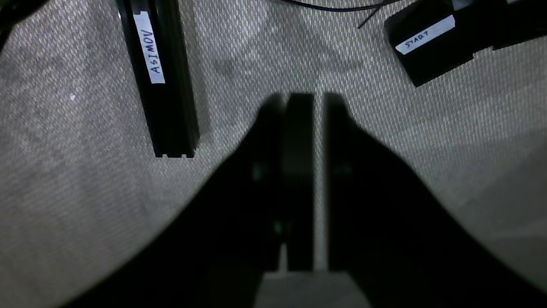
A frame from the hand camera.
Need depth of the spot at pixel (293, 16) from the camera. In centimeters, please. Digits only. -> 52.6
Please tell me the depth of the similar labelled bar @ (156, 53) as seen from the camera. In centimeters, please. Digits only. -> 52.9
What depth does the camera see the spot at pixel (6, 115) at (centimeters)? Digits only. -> 62.0
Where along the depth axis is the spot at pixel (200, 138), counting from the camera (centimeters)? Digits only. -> 63.7
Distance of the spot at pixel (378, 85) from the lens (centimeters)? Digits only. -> 57.3
